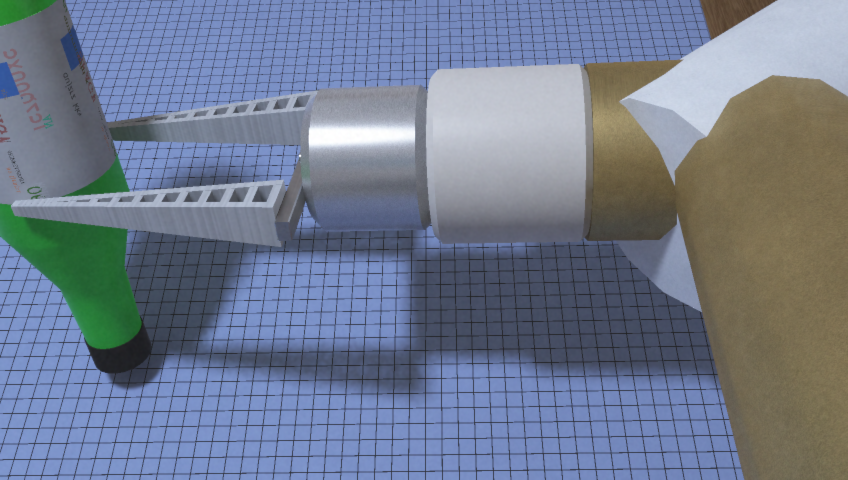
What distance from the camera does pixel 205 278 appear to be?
486 mm

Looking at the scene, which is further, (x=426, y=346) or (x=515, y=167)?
(x=426, y=346)

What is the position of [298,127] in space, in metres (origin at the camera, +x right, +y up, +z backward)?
(-0.058, 0.052, -0.387)

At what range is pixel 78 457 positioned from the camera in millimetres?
425

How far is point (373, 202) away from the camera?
1.099ft

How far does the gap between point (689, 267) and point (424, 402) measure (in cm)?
16.5

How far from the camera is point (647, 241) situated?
0.349 m

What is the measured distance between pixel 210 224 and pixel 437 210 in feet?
0.295

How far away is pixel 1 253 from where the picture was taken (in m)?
0.502

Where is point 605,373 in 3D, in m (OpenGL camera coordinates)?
(0.096, -0.071, -0.440)

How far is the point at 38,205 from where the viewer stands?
13.54 inches

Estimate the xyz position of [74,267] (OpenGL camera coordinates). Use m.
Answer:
(-0.160, -0.013, -0.380)

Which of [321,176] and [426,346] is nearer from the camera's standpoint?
[321,176]

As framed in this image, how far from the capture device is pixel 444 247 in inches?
19.36

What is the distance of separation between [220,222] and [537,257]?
0.216m

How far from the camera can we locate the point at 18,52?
0.318 metres

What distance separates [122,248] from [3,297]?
136mm

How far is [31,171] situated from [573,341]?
279 mm

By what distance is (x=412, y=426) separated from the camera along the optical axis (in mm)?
427

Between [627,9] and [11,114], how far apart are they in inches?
17.16
